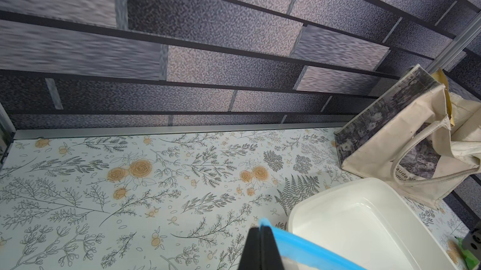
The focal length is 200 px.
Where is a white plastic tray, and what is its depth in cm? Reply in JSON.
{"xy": [357, 218], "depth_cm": 52.2}
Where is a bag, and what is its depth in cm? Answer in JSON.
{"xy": [400, 143], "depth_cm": 54.0}
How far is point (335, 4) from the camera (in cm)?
46.7
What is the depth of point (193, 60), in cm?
43.2
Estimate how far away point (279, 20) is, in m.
0.441
